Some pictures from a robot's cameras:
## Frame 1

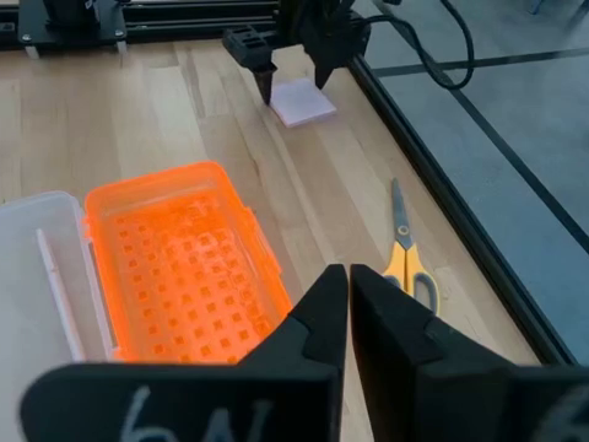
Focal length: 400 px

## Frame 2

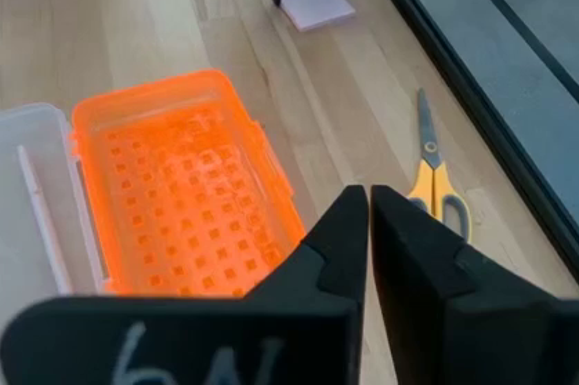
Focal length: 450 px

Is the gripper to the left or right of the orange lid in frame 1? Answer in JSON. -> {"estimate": "right"}
